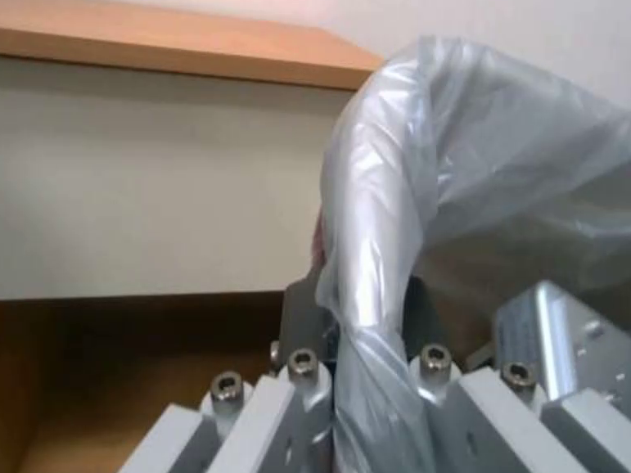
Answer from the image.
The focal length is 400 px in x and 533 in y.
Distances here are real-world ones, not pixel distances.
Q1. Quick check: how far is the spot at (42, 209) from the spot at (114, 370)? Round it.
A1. 13 inches

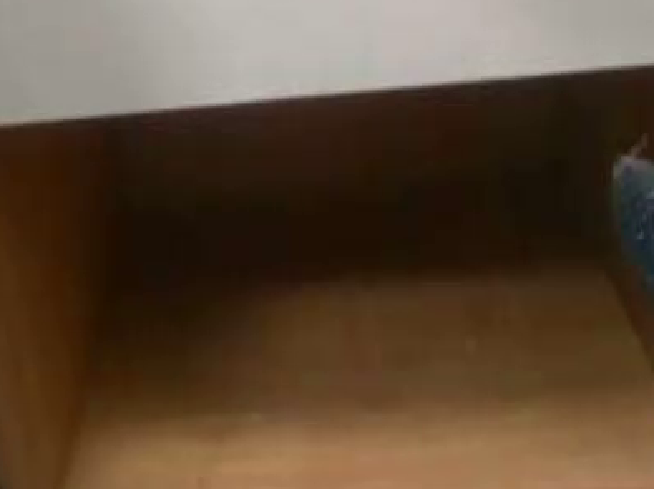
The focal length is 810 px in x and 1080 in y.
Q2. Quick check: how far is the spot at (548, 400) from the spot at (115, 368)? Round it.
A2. 11 inches

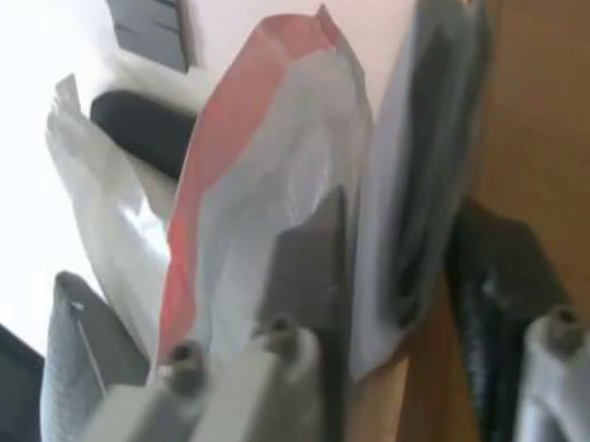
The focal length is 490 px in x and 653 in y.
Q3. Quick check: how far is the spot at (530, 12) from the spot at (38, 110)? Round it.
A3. 31 inches

